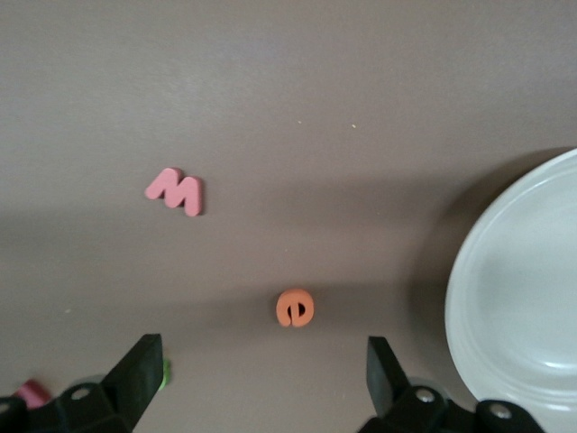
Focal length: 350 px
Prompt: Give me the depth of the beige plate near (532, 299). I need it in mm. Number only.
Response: 229

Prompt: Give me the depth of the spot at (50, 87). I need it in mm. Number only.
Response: 222

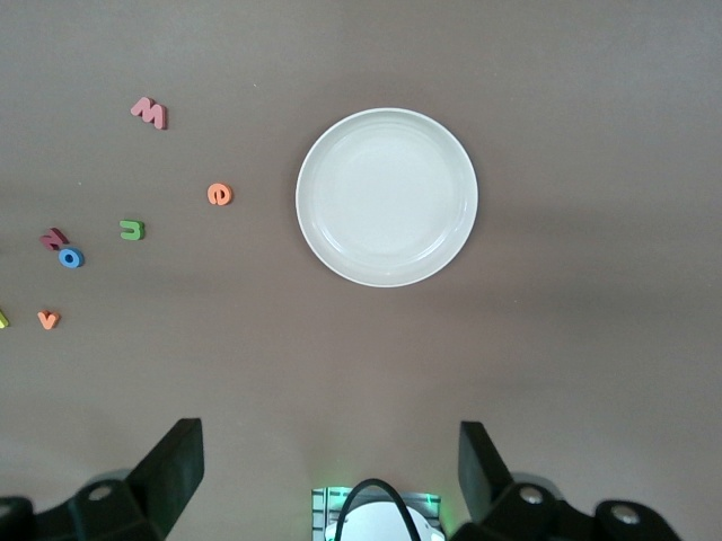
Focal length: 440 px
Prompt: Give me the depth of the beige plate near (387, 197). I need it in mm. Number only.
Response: 496

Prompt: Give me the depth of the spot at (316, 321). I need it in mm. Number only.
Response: 562

